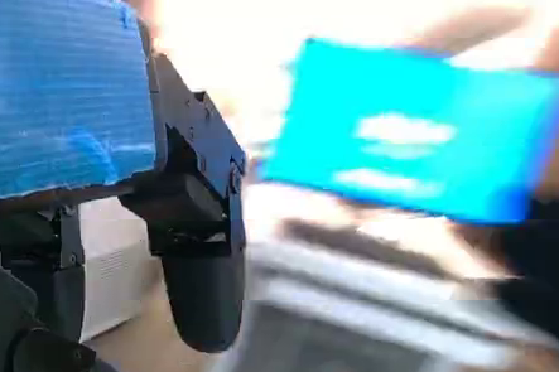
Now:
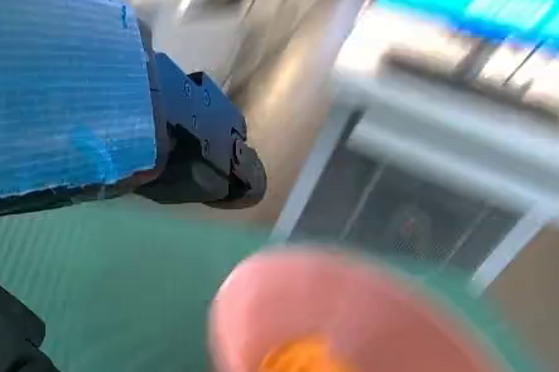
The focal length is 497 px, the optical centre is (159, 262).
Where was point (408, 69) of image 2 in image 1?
[309, 236]
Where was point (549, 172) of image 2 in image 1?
[449, 319]
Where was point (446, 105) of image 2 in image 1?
[346, 262]
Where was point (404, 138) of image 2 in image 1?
[315, 293]
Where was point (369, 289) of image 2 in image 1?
out of view
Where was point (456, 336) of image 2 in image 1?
out of view
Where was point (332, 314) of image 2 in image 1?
out of view
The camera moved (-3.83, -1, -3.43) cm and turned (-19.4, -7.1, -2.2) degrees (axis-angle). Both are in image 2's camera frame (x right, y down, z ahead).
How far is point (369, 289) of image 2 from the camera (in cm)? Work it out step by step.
Match in image 1: out of view, so can't triangulate
Depth by eye ≈ 37.4 cm
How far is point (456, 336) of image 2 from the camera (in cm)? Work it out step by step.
Match in image 1: out of view, so can't triangulate
Depth by eye ≈ 34.3 cm
